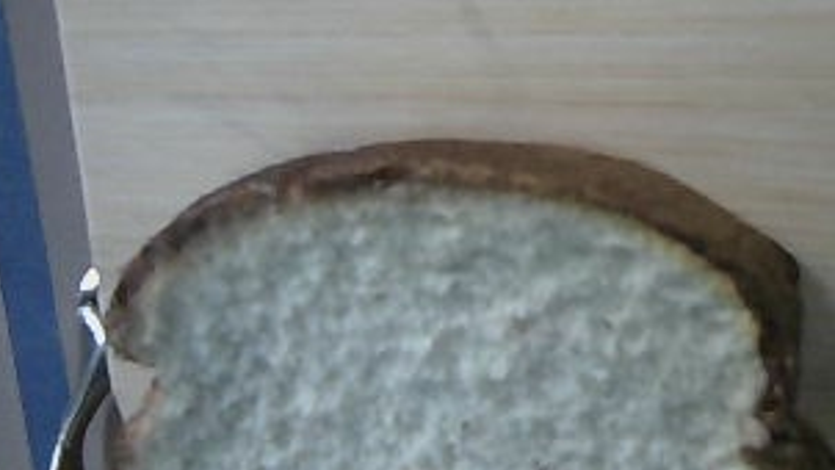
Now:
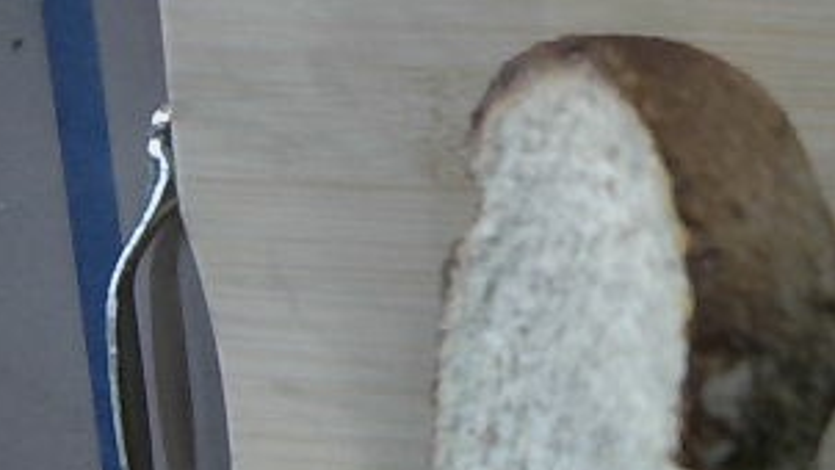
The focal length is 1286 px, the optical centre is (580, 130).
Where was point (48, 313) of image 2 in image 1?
out of view
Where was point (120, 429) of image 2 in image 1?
out of view
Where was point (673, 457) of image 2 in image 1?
out of view
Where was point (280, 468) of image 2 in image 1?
out of view
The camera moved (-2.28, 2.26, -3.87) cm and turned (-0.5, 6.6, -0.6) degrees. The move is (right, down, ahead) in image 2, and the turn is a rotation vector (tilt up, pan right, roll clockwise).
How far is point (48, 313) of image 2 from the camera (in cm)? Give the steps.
In image 1: out of view, so can't triangulate
Depth by eye ≈ 24.7 cm
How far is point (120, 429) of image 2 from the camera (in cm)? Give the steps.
In image 1: out of view, so can't triangulate
Depth by eye ≈ 24.8 cm
